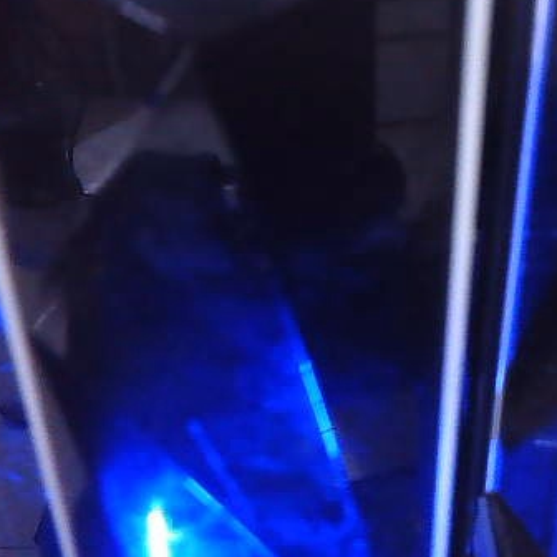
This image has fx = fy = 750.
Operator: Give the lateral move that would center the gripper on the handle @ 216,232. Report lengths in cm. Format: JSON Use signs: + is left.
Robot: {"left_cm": 0.3}
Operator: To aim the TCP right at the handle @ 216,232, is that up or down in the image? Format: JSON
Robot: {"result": "up"}
